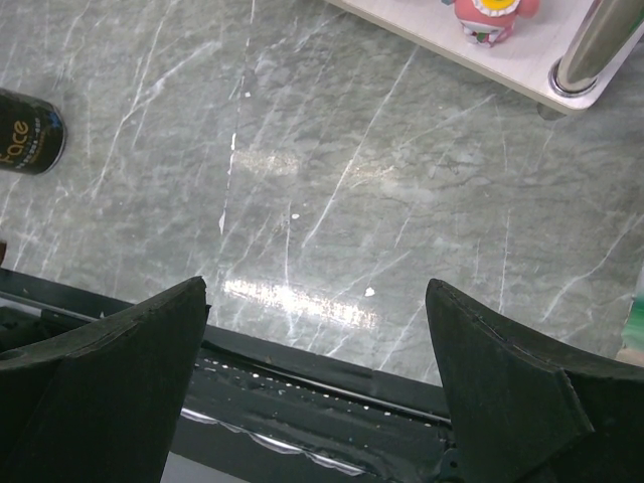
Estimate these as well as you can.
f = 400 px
**how much to nudge the hand left or right for the toy at column 488, row 20
a: 10.3 cm to the right b: 10.3 cm to the left**
a

**What is the projected distance from the fingertips to the toy at column 488, row 20 along the approach direction?
a: 9.1 cm b: 12.8 cm c: 25.2 cm d: 18.0 cm**
d

